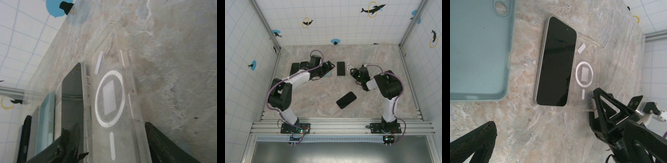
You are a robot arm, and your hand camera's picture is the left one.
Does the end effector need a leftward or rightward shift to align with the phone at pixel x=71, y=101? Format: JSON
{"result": "left"}
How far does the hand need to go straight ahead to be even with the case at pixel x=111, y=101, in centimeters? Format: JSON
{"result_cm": 4.1}
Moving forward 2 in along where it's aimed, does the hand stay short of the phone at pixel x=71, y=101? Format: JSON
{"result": true}
